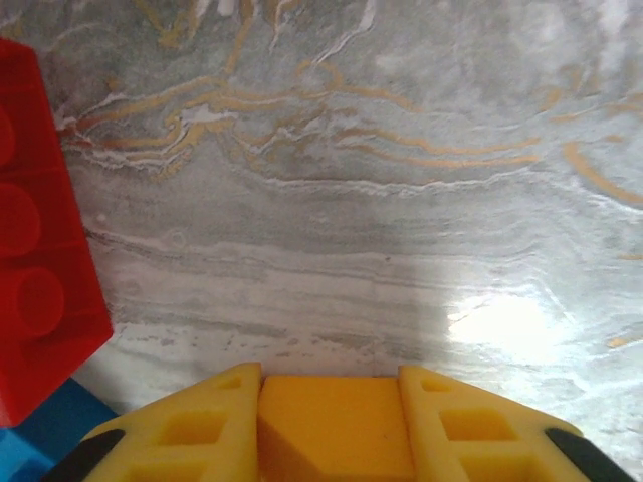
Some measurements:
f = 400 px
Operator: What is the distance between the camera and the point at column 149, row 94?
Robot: Approximately 8.0 cm
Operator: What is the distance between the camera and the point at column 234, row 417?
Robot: Approximately 6.9 cm
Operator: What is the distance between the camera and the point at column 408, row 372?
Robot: Approximately 8.5 cm
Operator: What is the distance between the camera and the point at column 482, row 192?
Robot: Approximately 8.6 cm
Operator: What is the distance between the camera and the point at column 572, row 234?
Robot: Approximately 8.8 cm
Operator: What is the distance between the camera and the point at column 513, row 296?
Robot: Approximately 9.2 cm
